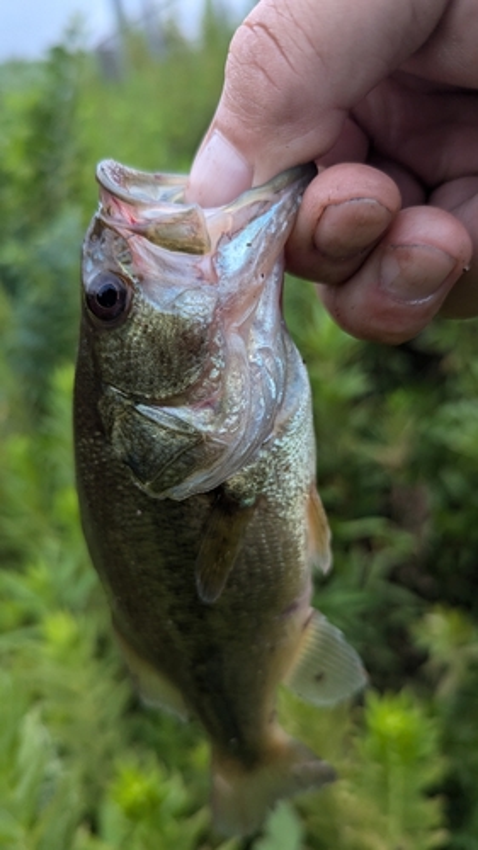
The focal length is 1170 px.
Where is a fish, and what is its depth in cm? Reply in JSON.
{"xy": [206, 476], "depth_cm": 20.0}
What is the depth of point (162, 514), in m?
0.21
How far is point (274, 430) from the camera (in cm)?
20.4
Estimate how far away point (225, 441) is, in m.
0.20
